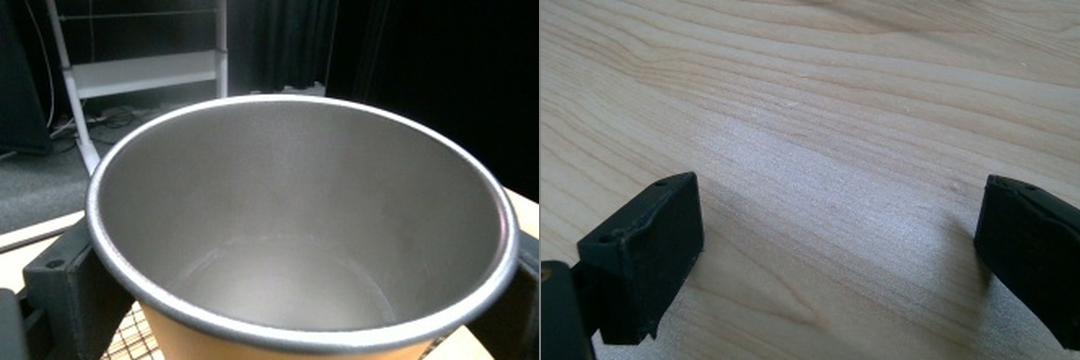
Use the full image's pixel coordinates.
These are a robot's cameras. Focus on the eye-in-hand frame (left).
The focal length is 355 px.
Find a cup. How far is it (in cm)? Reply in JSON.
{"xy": [301, 245], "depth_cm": 12.3}
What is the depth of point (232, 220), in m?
0.12
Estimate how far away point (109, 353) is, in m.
0.26
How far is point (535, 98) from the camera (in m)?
0.98
